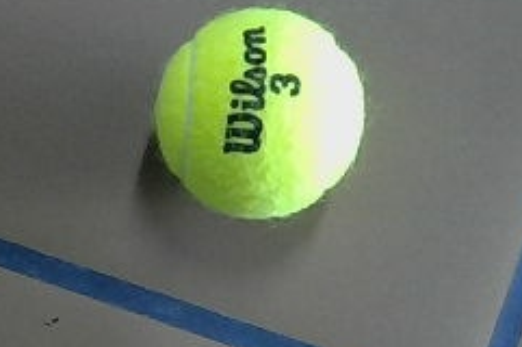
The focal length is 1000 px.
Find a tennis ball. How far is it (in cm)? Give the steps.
Location: (263, 103)
Opposite edges: (186, 187), (333, 39)
Size in the image = √((333 − 186)² + (187 − 39)²) = 209 px
True size ≈ 6.5 cm
Distance = focal length × true size ÷ size in the image = 1000 × 6.5 ÷ 209 = 31.1 cm
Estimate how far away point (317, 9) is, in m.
0.366
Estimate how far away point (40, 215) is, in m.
0.367
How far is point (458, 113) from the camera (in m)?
0.365
